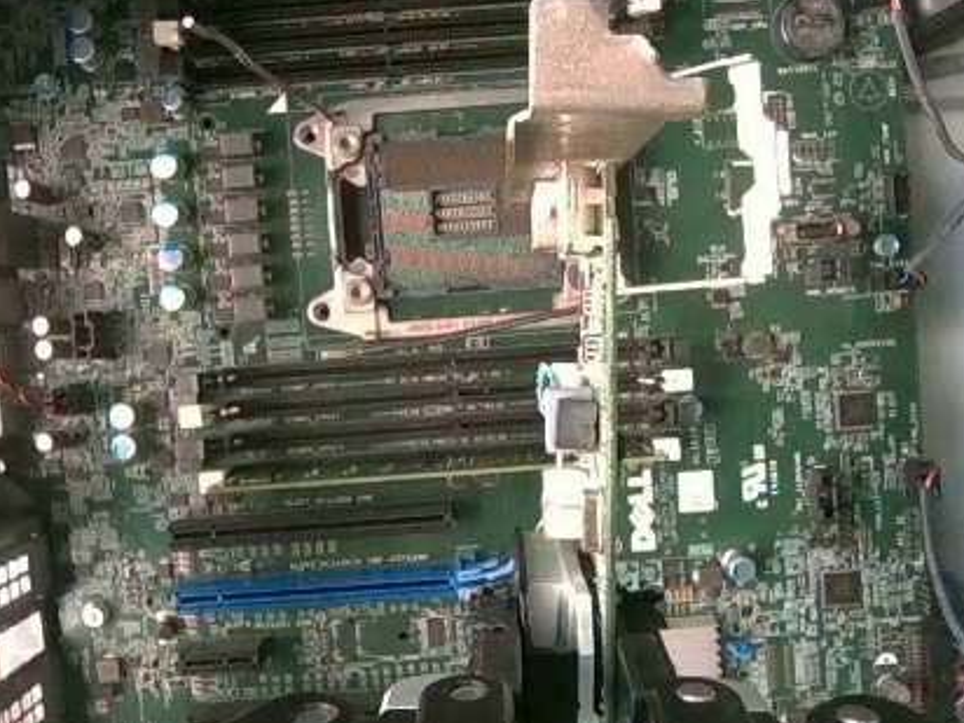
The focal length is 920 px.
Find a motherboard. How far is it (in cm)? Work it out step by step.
Location: (382, 324)
Edges: (17, 374), (907, 293)
Size in pixels = √((907 - 17)² + (374 - 293)²) = 894 px
Actual size ≈ 28.6 cm
Depth = focal length · actual size / size in pixels = 920 · 28.6 / 894 = 29.4 cm
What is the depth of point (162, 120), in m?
0.291
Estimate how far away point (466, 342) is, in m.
0.295
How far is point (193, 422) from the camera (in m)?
0.277
